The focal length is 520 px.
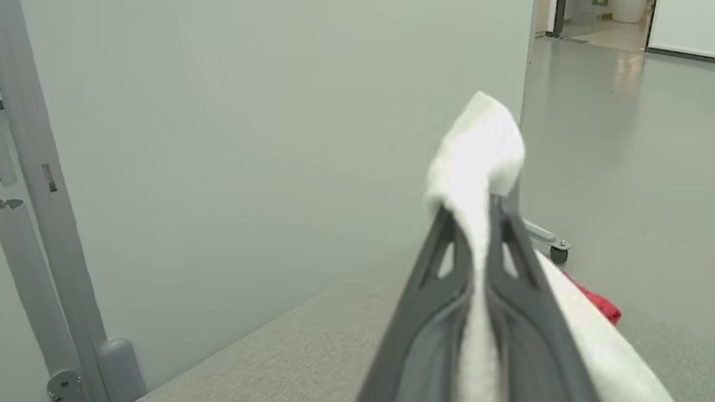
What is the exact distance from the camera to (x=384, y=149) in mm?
992

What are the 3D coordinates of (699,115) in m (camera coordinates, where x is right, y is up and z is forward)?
(1.786, 0.449, 2.422)

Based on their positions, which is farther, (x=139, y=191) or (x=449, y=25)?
(x=449, y=25)

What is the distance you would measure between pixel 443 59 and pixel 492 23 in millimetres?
166

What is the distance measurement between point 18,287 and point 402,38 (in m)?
0.667

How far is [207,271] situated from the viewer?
83.0 centimetres

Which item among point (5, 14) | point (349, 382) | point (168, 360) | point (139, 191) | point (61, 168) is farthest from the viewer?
point (168, 360)

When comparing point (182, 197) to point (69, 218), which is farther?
point (182, 197)

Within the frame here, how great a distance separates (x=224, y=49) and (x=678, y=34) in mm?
4012

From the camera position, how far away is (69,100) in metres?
0.632

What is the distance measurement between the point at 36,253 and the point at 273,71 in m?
0.371

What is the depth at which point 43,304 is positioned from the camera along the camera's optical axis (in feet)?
2.246

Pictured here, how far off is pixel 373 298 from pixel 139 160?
34.7cm

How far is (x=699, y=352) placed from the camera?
0.507 metres

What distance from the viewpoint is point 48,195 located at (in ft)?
2.136

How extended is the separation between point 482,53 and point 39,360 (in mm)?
919

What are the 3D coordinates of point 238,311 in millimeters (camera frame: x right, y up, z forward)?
(-189, -180, 893)

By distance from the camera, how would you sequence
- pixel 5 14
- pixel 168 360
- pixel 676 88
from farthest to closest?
pixel 676 88
pixel 168 360
pixel 5 14

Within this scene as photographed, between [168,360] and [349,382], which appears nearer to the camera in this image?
[349,382]

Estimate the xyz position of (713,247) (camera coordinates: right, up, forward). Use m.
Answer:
(1.033, -0.140, 1.350)

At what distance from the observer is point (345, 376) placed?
493 mm

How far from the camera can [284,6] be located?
29.94 inches

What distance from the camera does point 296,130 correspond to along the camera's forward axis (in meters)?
0.848
